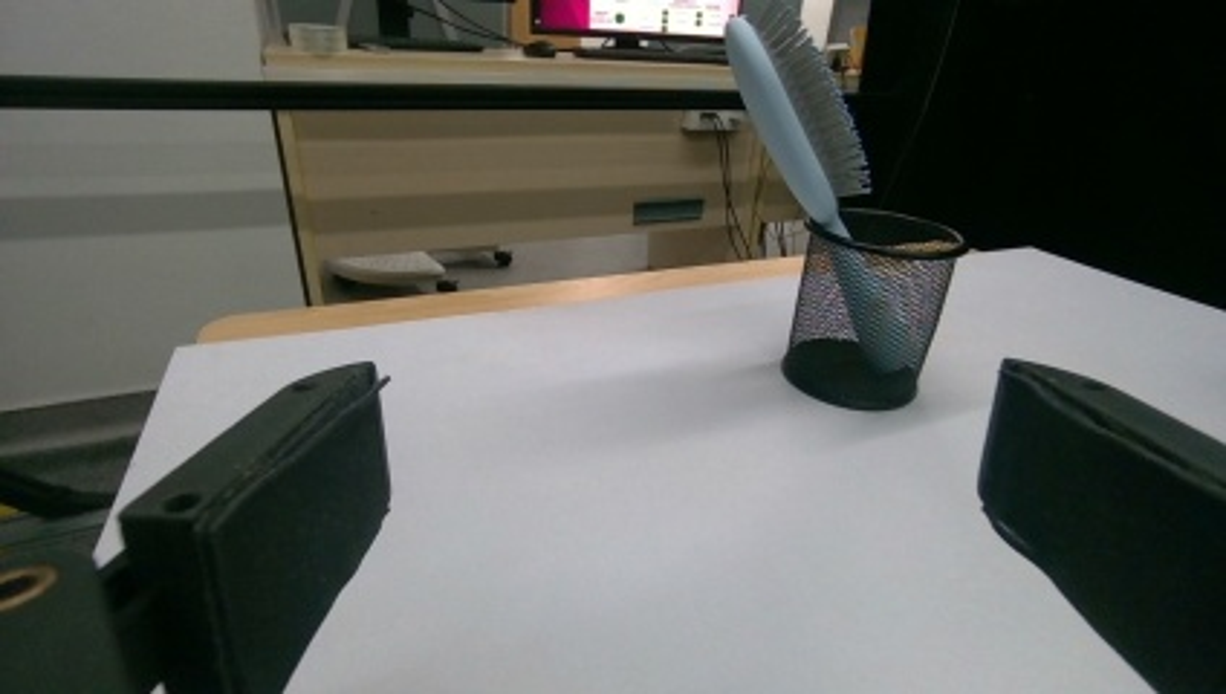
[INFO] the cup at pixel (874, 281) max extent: 12.8 centimeters
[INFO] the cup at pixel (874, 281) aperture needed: 7.8 centimeters
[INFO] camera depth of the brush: 30.6 centimeters
